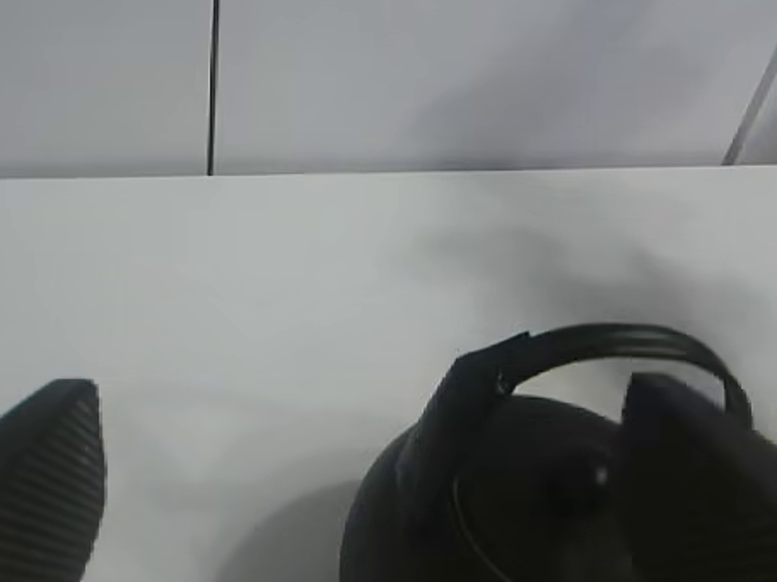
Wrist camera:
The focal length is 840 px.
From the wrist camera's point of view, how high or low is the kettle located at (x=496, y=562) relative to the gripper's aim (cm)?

Around 10.5cm down, I think.

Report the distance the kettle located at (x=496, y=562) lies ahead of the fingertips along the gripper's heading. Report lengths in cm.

About 8.7cm.

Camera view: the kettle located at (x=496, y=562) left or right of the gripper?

The kettle located at (x=496, y=562)? right.

